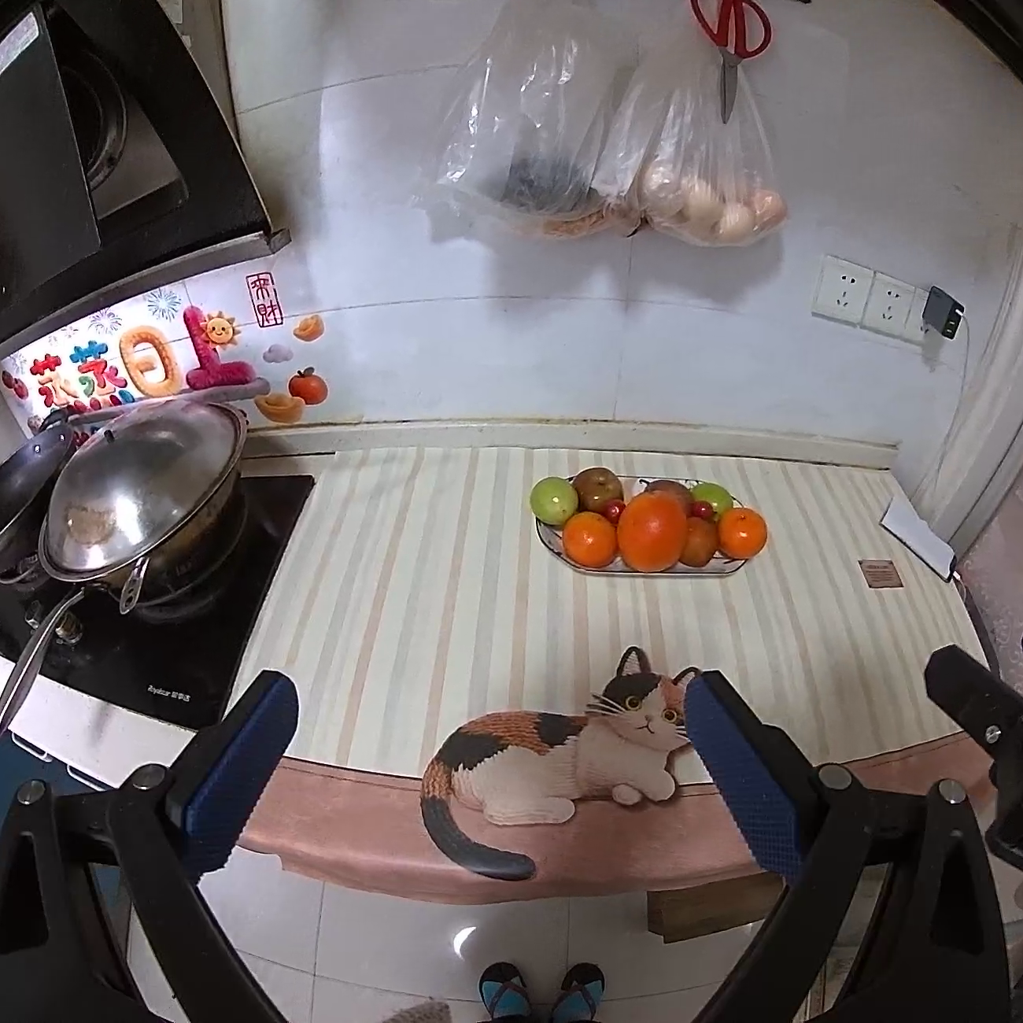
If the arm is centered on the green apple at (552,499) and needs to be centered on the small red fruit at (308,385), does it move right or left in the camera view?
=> left
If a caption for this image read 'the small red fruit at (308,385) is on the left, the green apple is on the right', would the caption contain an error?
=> no
